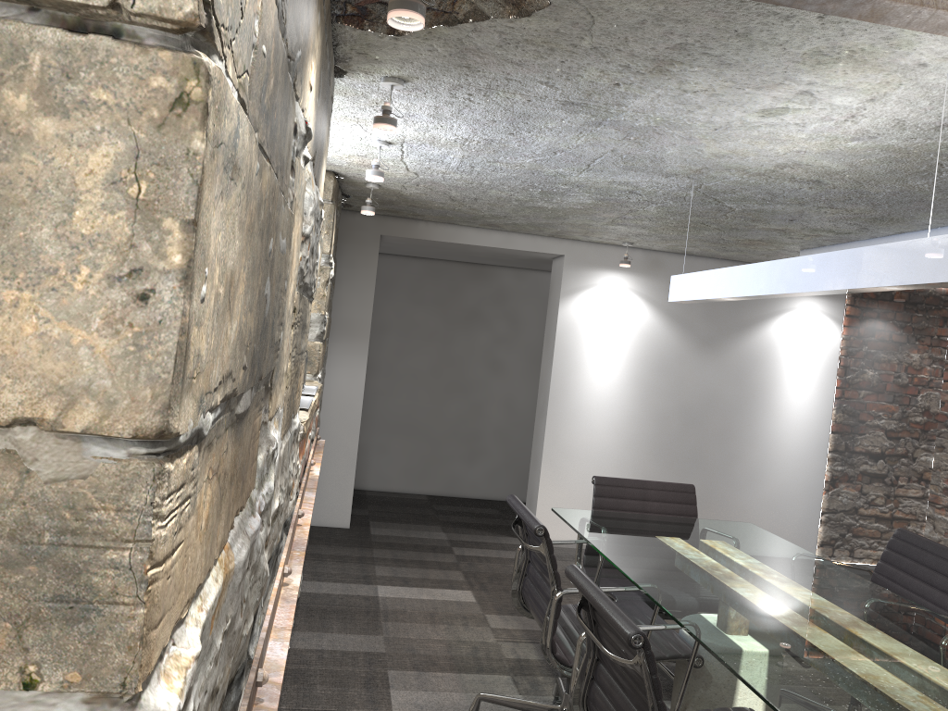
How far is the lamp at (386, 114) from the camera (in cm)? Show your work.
Endpoints: (394, 76), (383, 130)
True size ~ 17.2 cm
Apparent size = sqrt((394 - 383)**2 + (130 - 76)**2) = 55 px
Focal length ~ 820 px
Depth = focal length * true size / apparent size = 820 * 17.2 / 55 = 256.4 cm
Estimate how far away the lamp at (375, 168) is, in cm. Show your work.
Endpoints: (379, 139), (373, 183)
True size ~ 18.3 cm
Apparent size = sqrt((379 - 373)**2 + (183 - 139)**2) = 44 px
Depth = focal length * true size / apparent size = 820 * 18.3 / 44 = 341.0 cm
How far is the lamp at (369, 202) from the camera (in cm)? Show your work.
Endpoints: (371, 183), (367, 216)
True size ~ 18.1 cm
Apparent size = sqrt((371 - 367)**2 + (216 - 183)**2) = 33 px
Depth = focal length * true size / apparent size = 820 * 18.1 / 33 = 449.8 cm
